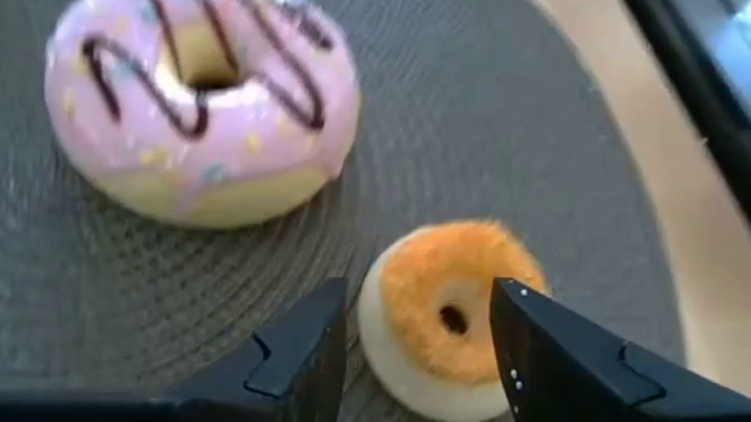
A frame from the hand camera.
<question>From the camera's perspective on the wrist, up or down to point at the sprinkled donut at pixel (183,17)?</question>
<answer>up</answer>
<question>By how much should the gripper move forward to bring its tips level with the grey plate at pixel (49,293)? In cm, please. Digits only.</question>
<answer>0.7</answer>
<question>In this wrist-cam shot, is the grey plate on the left or the right side of the fingers?</question>
<answer>left</answer>
